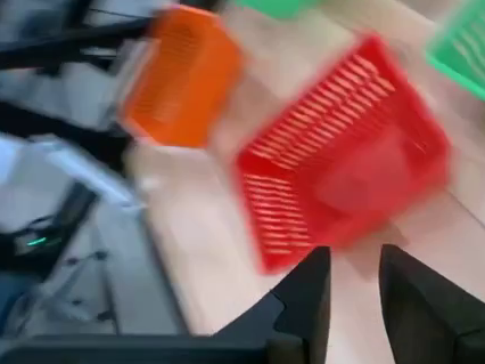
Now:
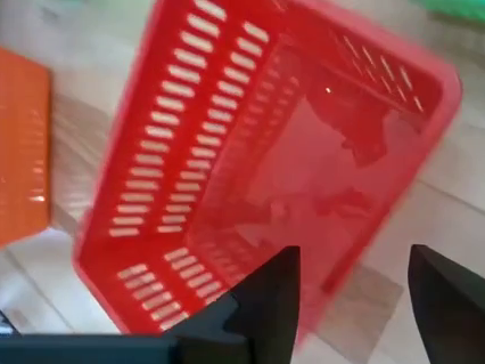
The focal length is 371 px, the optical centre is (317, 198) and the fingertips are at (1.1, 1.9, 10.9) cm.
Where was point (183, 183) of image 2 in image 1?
[305, 145]
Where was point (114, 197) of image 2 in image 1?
[265, 134]
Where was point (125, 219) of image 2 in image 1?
[266, 148]
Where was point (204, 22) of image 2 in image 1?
[361, 70]
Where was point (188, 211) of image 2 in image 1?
[299, 161]
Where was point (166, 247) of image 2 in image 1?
[279, 175]
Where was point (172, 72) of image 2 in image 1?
[330, 85]
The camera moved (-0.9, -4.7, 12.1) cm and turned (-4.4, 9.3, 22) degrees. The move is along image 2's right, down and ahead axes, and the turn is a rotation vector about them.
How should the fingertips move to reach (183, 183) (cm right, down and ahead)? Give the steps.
In image 1: (305, 145)
Lens distortion: small
With the camera's turn undone = (305, 145) rotated by (4.4, -9.3, -22) degrees = (219, 135)
Parallax in y = 135 - 183 = -48 px
Pixels from centre = 135 - 198 = -63 px
Depth = (focal length * move down - pixels from centre * move ahead) / parallax = (371 * (-4.7) - (-63) * 12.1) / (-48) = (-1743.7 - (-762.3)) / (-48) = -981.4 / (-48) = 20.4 cm
Right of the camera = (x - centre x) * depth / focal length = (183 - 317) * 20.4 / 371 = -7.4 cm
Down from the camera = (y - centre y) * depth / focal length = (183 - 198) * 20.4 / 371 = -0.8 cm
From the fingertips = (right, down, depth) - fingertips = (-7.4, -0.8, 20.4) - (1.1, 1.9, 10.9) = (-8.5, -2.7, 9.5) cm
Between the fingers? no
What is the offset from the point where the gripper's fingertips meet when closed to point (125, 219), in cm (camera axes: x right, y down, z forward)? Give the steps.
In image 1: (266, 148)
Lens distortion: small
With the camera's turn undone = (266, 148) rotated by (4.4, -9.3, -22) degrees = (181, 153)
Parallax in y = 153 - 219 = -66 px
Pixels from centre = 153 - 198 = -45 px
Depth = (focal length * move down - pixels from centre * move ahead) / parallax = (371 * (-4.7) - (-45) * 12.1) / (-66) = (-1743.7 - (-544.5)) / (-66) = -1199.2 / (-66) = 18.2 cm
Right of the camera = (x - centre x) * depth / focal length = (125 - 317) * 18.2 / 371 = -9.4 cm
Down from the camera = (y - centre y) * depth / focal length = (219 - 198) * 18.2 / 371 = 1.0 cm
From the fingertips = (right, down, depth) - fingertips = (-9.4, 1.0, 18.2) - (1.1, 1.9, 10.9) = (-10.5, -0.9, 7.3) cm
Between the fingers? no
